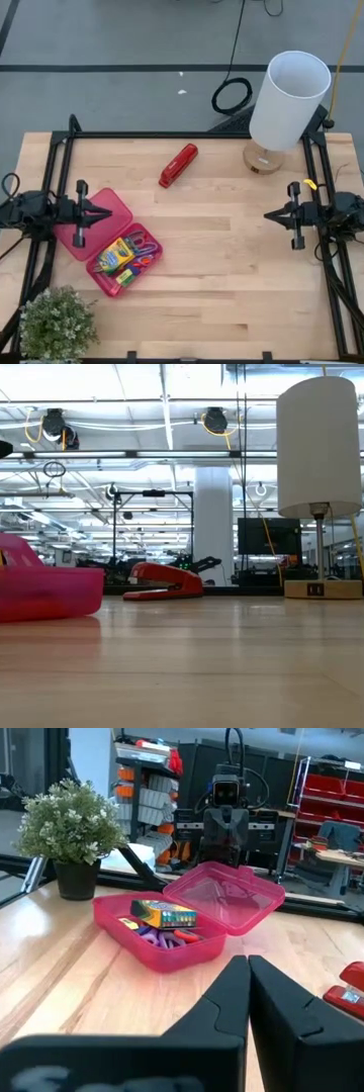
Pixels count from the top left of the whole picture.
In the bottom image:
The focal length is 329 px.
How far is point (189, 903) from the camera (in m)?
0.62
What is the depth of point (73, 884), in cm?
61.8
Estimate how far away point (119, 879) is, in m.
0.75
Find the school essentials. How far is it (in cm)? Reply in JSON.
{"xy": [162, 925], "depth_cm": 49.7}
